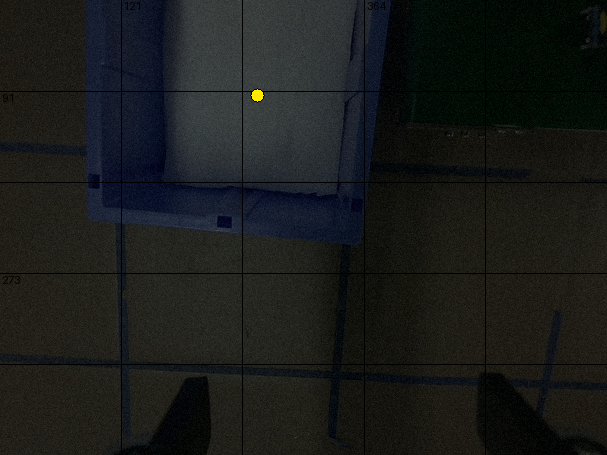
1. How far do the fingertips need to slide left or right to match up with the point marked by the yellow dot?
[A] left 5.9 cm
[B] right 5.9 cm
[A]
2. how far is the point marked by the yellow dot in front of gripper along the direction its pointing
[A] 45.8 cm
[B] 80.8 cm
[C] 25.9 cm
[C]
